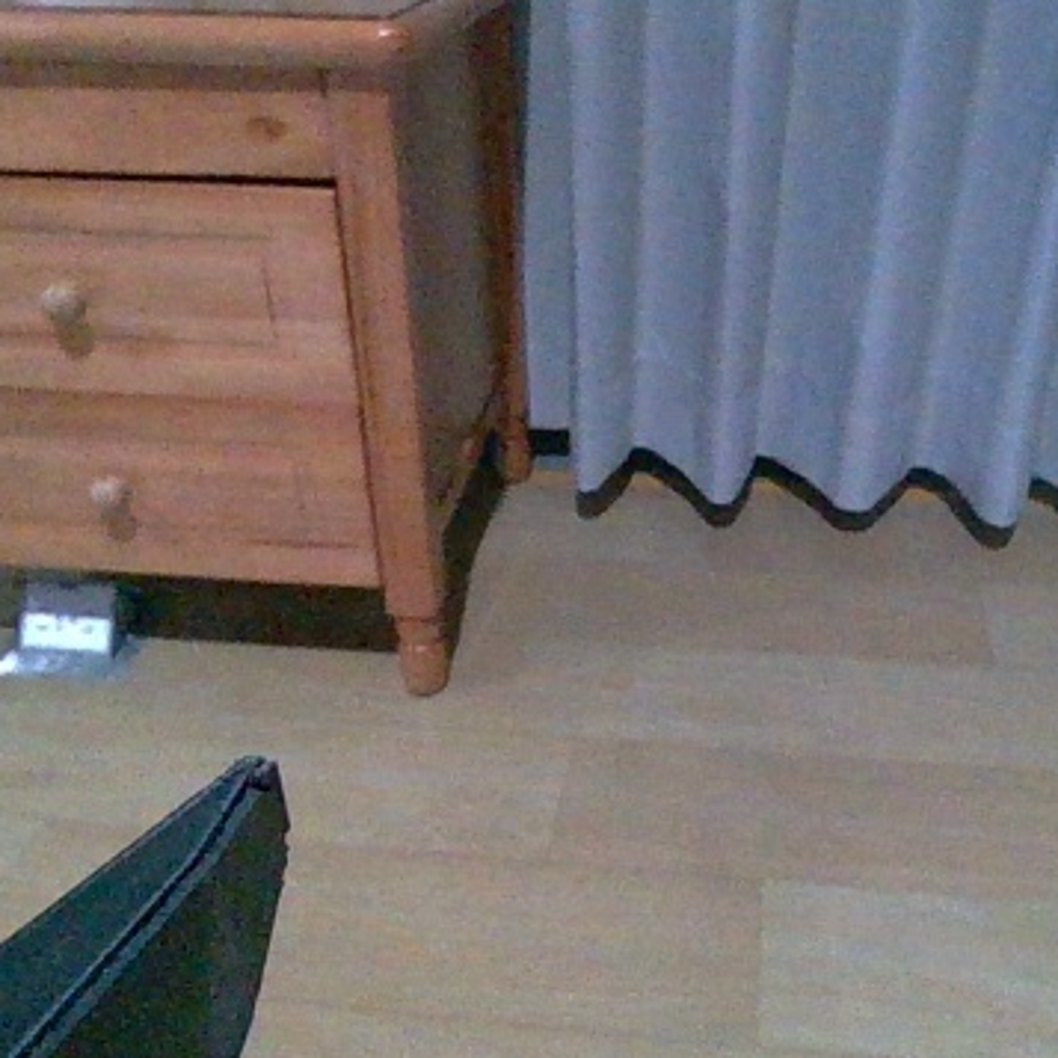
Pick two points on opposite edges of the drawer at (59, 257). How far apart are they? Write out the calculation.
Actual span ≈ 13.8 cm
Opposite edges: (55, 385), (62, 181)
Span in the image = √((62 - 55)² + (385 - 181)²) = 204 px
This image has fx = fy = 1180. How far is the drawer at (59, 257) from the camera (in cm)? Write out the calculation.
Depth = focal length × actual span / span in the image = 1180 × 13.8 / 204 = 79.8 cm
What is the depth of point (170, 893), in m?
0.081
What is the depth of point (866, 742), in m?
0.920
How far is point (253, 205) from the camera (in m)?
0.725
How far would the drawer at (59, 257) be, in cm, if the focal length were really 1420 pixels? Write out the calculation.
Depth = focal length × actual span / span in the image = 1420 × 13.8 / 204 = 96.1 cm
